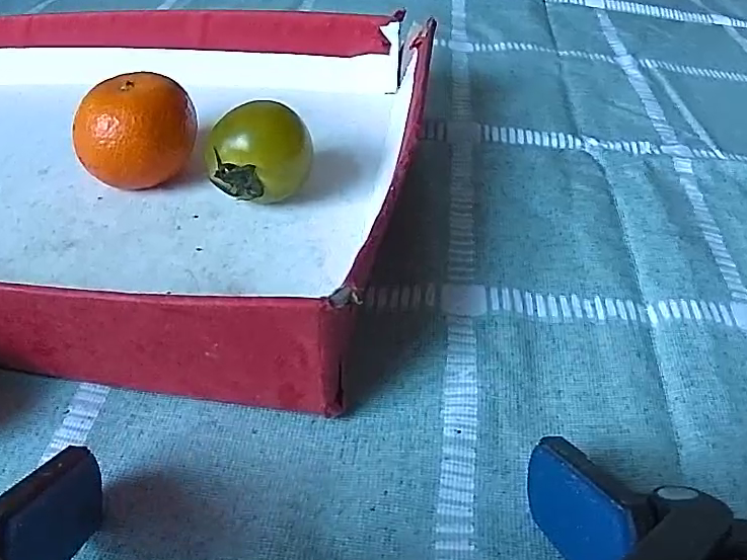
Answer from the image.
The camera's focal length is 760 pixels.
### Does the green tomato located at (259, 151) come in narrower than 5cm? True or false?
True.

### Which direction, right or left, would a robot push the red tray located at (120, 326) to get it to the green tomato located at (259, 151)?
Right.

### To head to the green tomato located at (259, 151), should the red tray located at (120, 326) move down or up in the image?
Up.

